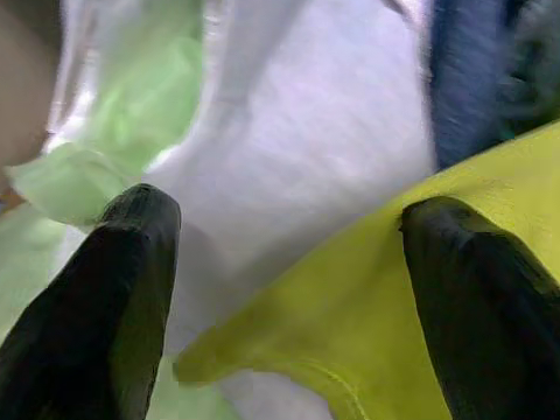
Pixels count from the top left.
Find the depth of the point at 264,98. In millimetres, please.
The camera sees the point at 264,98 at a depth of 107 millimetres.
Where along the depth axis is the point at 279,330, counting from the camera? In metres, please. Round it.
In camera coordinates, the point at 279,330 has a depth of 0.12 metres.
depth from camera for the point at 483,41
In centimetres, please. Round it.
Measured from the camera, the point at 483,41 is 11 centimetres away.
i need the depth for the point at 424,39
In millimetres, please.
In camera coordinates, the point at 424,39 has a depth of 102 millimetres.
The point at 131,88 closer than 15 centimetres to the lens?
No
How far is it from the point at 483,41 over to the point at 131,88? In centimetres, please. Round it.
Measured in 3D, the distance from the point at 483,41 to the point at 131,88 is 15 centimetres.
